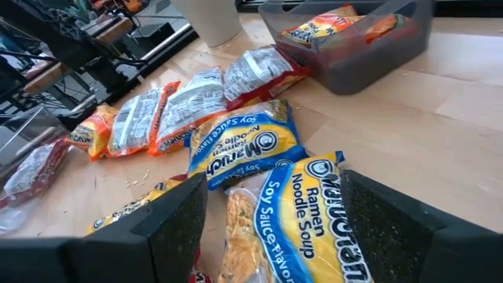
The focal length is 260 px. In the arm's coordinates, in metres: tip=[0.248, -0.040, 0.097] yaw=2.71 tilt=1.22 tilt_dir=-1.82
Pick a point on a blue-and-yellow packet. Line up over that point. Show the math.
Blue-and-yellow packet: at (292, 244)
Spot straight below the gripper: (321, 249)
Offset right in the picture: about -0.017 m
Offset up in the picture: about 0.005 m
Picture right, in the arm's axes = (cos(yaw), sin(yaw)) = (cos(2.71), sin(2.71)) = (-0.908, 0.418)
Picture up, in the arm's axes = (-sin(yaw), cos(yaw)) = (-0.418, -0.908)
Move = offset right * picture right + offset up * picture up = -0.017 * (-0.908, 0.418) + 0.005 * (-0.418, -0.908) = (0.013, -0.012) m
Target = tip + move = (0.248, -0.040) + (0.013, -0.012) = (0.261, -0.052) m
Length of the move = sqrt(0.013^2 + (-0.012)^2) = 0.018 m
Already lined up (within 0.02 m)? 0.018 < 0.02, so yes
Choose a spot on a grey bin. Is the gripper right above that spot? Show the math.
Grey bin: at (348, 62)
Spot straight below the gripper: (321, 249)
Offset right in the picture: about 0.067 m
Offset up in the picture: about 0.180 m
Picture right, in the arm's axes = (cos(yaw), sin(yaw)) = (cos(2.71), sin(2.71)) = (-0.908, 0.418)
Picture up, in the arm's axes = (-sin(yaw), cos(yaw)) = (-0.418, -0.908)
Move = offset right * picture right + offset up * picture up = 0.067 * (-0.908, 0.418) + 0.180 * (-0.418, -0.908) = (-0.136, -0.135) m
Target = tip + move = (0.248, -0.040) + (-0.136, -0.135) = (0.112, -0.175) m
Length of the move = sqrt((-0.136)^2 + (-0.135)^2) = 0.192 m
Lined up (within 0.02 m)? 0.192 >= 0.02, so no
